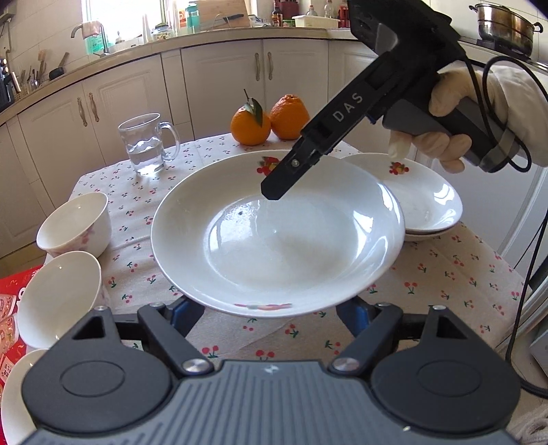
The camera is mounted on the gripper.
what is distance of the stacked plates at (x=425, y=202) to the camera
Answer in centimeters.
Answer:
30.8
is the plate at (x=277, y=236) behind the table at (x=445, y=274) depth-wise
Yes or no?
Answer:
no
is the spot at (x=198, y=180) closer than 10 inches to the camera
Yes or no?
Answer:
yes
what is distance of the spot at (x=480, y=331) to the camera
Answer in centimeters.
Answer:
16.5
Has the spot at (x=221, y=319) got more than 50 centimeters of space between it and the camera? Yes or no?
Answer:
no
